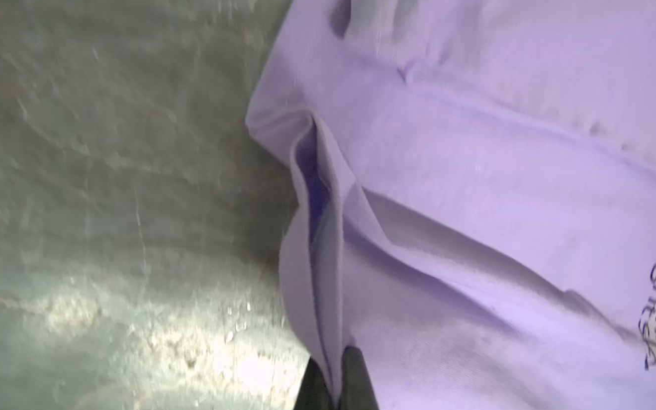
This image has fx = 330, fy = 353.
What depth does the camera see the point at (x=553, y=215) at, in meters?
The depth is 0.186 meters.

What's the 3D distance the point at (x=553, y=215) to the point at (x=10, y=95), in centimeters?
Looks like 25.0 centimeters.

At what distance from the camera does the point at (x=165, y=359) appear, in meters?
About 0.142 meters from the camera.

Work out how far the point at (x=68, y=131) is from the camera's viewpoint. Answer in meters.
It's 0.121 meters away.

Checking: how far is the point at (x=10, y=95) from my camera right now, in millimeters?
It's 115 millimeters away.

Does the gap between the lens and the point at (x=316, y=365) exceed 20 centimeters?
No.

